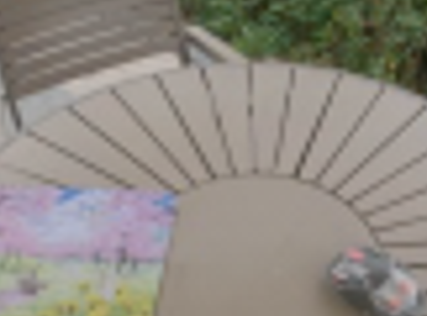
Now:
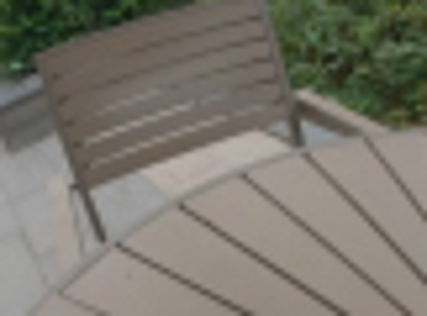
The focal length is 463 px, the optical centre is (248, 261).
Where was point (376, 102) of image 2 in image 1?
[286, 36]
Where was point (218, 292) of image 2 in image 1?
[79, 155]
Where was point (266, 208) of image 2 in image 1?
[119, 109]
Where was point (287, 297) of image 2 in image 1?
[116, 158]
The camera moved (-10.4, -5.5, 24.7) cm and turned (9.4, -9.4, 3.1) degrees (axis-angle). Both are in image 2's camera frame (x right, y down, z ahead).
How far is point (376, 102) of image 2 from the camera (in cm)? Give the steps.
In image 1: (286, 36)
Lens distortion: too large to triangulate
Depth ≈ 216.3 cm
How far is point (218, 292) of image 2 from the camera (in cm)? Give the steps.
In image 1: (79, 155)
Lens distortion: too large to triangulate
Depth ≈ 35.7 cm
